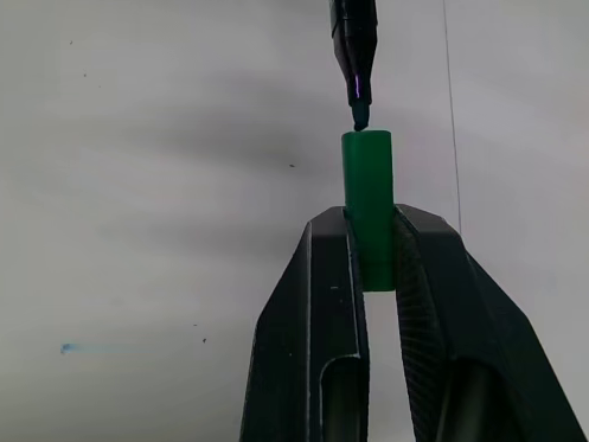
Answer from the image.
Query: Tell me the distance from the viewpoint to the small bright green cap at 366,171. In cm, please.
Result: 9.6 centimetres
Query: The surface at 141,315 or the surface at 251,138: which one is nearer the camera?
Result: the surface at 141,315
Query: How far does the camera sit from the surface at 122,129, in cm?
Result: 19.3 centimetres
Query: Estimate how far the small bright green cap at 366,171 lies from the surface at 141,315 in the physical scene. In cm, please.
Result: 12.4 centimetres
